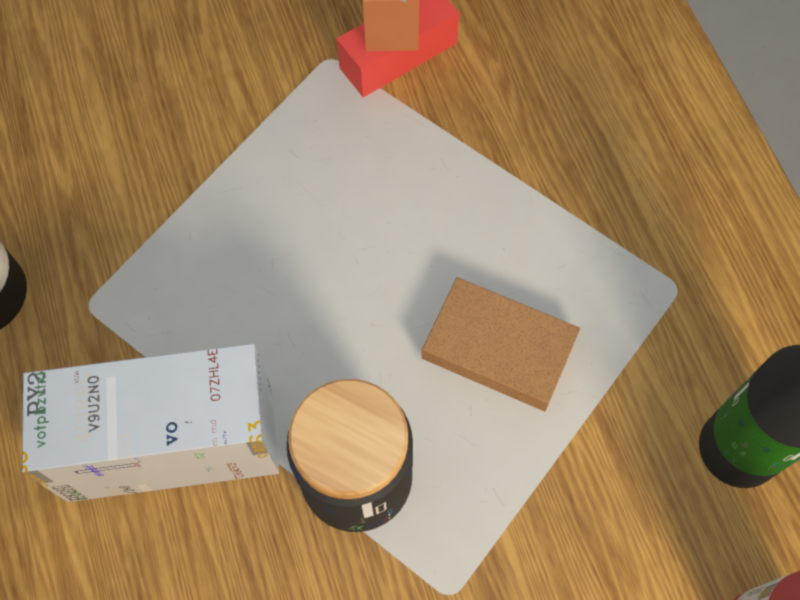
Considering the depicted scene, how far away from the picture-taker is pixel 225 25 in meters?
0.893

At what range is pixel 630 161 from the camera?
0.835 m

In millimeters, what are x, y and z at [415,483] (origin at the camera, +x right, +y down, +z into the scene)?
(11, 133, 729)

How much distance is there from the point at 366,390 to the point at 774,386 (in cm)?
24.8

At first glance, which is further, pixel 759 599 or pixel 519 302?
pixel 519 302

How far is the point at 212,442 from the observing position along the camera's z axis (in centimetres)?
64.5

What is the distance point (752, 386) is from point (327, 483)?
0.890 feet

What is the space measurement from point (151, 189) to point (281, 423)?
0.232 metres

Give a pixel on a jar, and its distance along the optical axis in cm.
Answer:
(351, 454), 61.9 cm

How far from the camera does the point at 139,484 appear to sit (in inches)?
27.82

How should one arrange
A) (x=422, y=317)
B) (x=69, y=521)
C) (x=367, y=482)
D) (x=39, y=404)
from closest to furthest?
(x=367, y=482) → (x=39, y=404) → (x=69, y=521) → (x=422, y=317)

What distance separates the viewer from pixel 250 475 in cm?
72.5

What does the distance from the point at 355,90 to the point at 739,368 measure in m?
0.390

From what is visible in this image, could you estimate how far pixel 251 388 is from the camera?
65.9 cm

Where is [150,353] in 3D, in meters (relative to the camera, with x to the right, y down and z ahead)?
(-0.192, 0.041, 0.770)

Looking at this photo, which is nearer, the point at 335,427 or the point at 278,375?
the point at 335,427

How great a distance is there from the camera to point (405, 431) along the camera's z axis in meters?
0.625

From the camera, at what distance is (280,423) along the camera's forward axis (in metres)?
0.748
